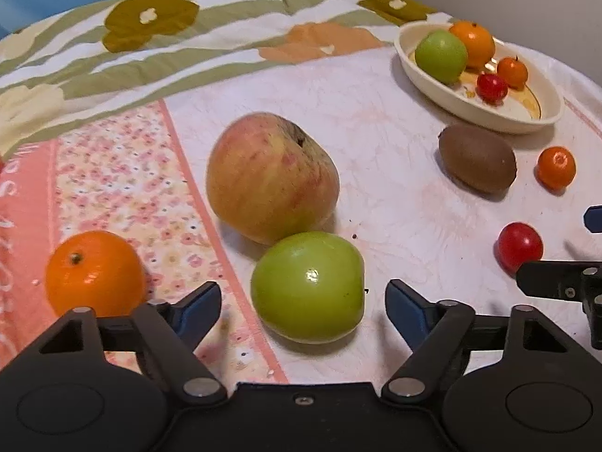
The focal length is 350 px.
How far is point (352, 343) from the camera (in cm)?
17.4
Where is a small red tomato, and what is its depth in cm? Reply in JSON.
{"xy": [518, 243], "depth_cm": 18.7}
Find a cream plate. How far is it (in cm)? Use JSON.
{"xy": [531, 108], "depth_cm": 31.5}
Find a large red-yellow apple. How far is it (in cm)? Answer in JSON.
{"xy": [273, 184], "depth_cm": 15.8}
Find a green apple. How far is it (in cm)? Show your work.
Position in the image: (309, 281)
Edges: (251, 287), (363, 287)
Size in pixels = 363 - 251 = 112 px
Actual size ≈ 5.1 cm
Distance from the camera = focal length * actual size / size in pixels = 350 * 5.1 / 112 = 15.9 cm
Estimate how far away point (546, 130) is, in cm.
30.3
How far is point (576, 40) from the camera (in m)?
0.67
